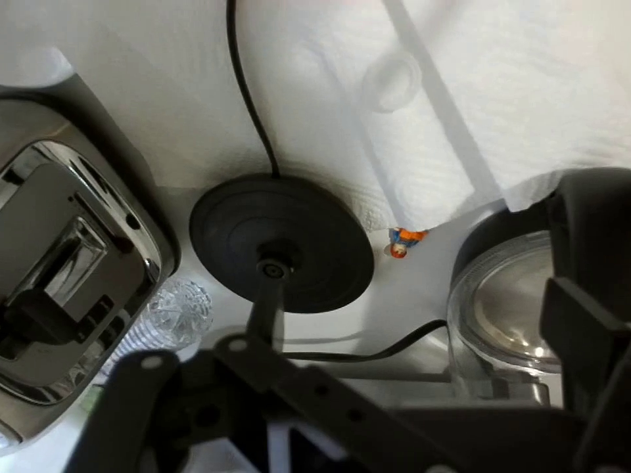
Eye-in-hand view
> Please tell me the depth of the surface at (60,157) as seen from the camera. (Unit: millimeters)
307 millimeters from the camera.
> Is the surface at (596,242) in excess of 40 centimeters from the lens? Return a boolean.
False
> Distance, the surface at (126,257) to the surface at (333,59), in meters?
They're about 0.202 meters apart.
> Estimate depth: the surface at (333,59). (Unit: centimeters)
I'd estimate 26.0 centimeters.
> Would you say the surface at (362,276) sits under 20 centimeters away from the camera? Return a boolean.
False
